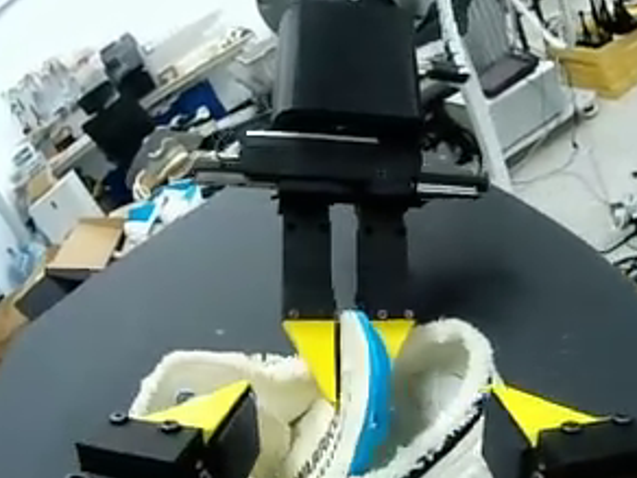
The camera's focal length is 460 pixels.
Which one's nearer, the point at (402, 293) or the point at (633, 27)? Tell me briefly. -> Looks like the point at (402, 293).
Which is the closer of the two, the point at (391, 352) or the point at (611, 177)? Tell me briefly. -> the point at (391, 352)
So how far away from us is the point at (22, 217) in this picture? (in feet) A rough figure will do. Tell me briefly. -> Around 13 feet.
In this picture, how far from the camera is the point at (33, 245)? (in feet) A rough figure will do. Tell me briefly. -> About 11 feet from the camera.
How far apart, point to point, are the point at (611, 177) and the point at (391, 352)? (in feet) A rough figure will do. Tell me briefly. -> Somewhere around 5 feet.
